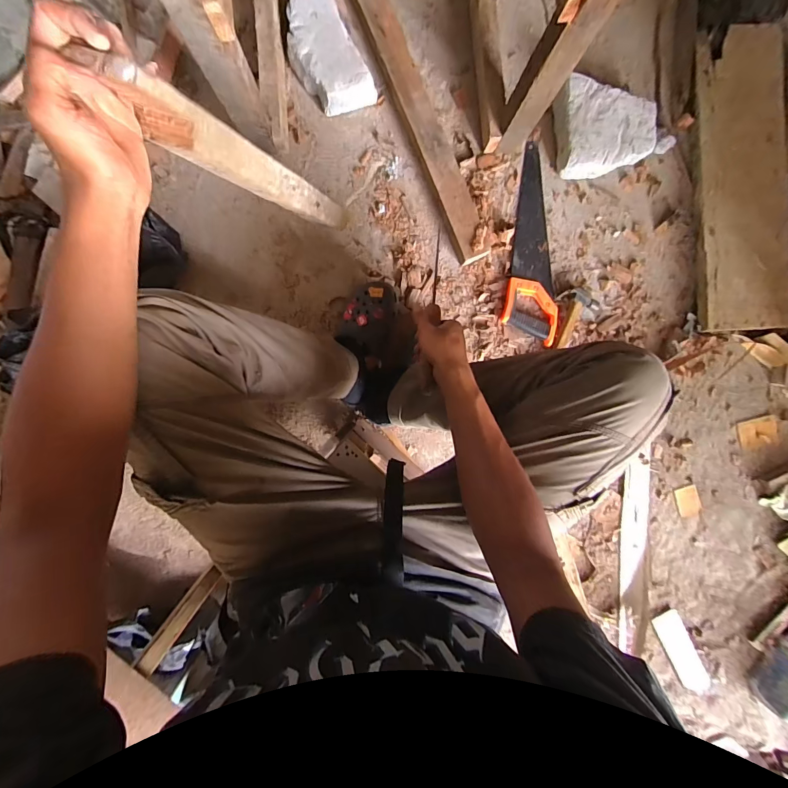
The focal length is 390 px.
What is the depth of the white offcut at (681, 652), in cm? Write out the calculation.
Edges: (662, 612), (703, 695)
Physical span: about 21.3 cm
Apparent span = sqrt((703 - 662)^2 + (695 - 612)^2) = 93 px
Distance from the camera = focal length * physical span / apparent span = 390 * 21.3 / 93 = 89.3 cm
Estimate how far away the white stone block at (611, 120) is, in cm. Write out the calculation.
Edges: (579, 73), (579, 180)
Physical span: about 22.6 cm
Apparent span = 180 - 73 = 107 px
Distance from the camera = focal length * physical span / apparent span = 390 * 22.6 / 107 = 82.4 cm
